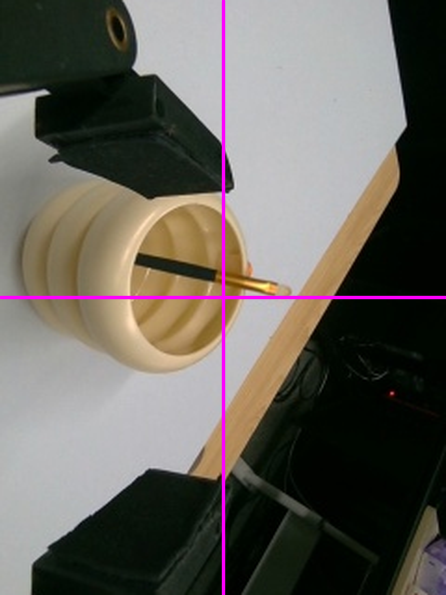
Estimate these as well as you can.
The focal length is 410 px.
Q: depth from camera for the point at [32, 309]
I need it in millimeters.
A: 250 millimeters.
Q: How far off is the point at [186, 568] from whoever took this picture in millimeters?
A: 76 millimeters.
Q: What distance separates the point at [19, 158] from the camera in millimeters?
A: 229 millimeters.
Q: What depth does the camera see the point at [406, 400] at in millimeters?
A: 1886 millimeters.
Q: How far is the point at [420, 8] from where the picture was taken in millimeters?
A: 1007 millimeters.
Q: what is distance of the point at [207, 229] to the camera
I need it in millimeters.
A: 244 millimeters.
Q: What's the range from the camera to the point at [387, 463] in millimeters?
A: 1560 millimeters.
